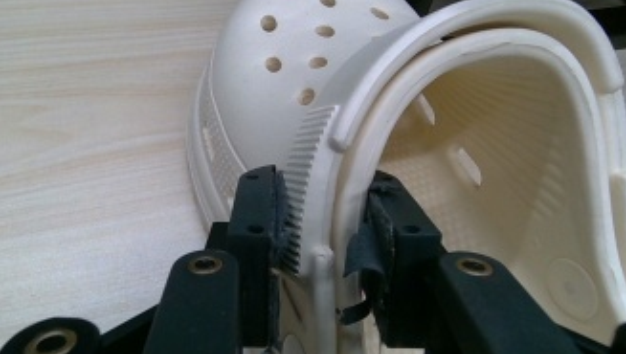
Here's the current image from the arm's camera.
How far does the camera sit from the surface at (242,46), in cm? approx. 16.2cm
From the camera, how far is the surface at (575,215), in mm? approx. 134mm
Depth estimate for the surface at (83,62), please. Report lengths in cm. approx. 21.8cm
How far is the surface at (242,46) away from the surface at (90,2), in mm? approx. 152mm
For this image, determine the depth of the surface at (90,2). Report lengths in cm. approx. 24.9cm
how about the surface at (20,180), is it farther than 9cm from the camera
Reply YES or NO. YES
